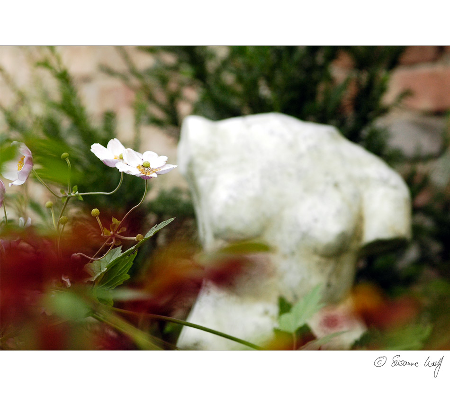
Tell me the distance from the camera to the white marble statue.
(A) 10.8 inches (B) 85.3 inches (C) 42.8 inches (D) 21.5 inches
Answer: C
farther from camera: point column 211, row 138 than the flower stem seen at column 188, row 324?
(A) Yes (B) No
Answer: A
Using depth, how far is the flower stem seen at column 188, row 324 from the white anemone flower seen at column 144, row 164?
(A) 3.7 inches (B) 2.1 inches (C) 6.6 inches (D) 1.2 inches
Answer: C
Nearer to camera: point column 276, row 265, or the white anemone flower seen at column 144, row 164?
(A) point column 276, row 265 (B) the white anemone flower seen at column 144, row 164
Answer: B
